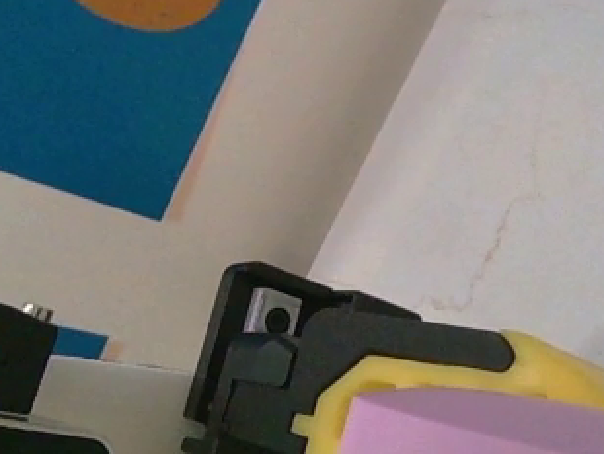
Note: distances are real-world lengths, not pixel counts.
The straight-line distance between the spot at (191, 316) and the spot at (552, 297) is 39 cm.
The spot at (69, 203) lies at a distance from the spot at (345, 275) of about 24 cm.
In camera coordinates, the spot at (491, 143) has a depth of 57 cm.
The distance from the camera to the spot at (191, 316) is 76 cm.
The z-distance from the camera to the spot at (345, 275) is 68 cm.
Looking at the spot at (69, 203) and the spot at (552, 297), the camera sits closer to the spot at (552, 297).
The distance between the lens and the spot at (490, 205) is 55 cm.
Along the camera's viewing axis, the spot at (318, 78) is 72 cm out.
